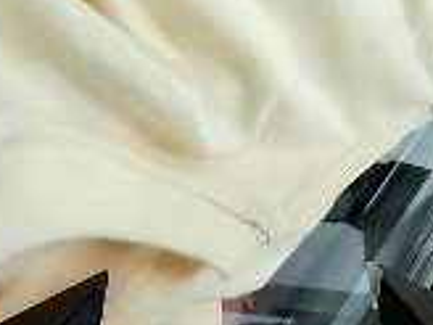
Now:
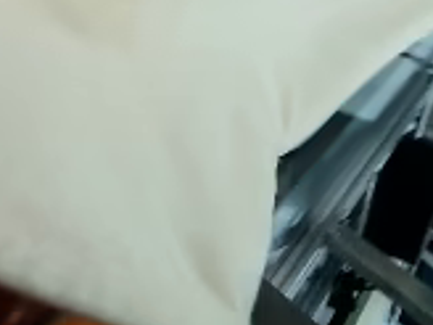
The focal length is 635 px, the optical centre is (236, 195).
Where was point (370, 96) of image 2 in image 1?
[424, 175]
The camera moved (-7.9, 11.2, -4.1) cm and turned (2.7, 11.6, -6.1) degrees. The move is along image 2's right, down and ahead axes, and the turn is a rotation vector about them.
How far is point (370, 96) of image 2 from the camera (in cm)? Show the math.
In image 1: (424, 175)
Lens distortion: small
Without the rotation = (424, 175) rotated by (-2.7, -11.6, 6.1) degrees = (290, 218)
Parallax in y = 218 - 96 = 122 px
Pixels from centre = 218 - 195 = 23 px
Depth = (focal length * move down - pixels from centre * move ahead) / parallax = (635 * 11.2 - 23 * (-4.1)) / 122 = (7112 - (-94.3)) / 122 = 7206.3 / 122 = 59.1 cm
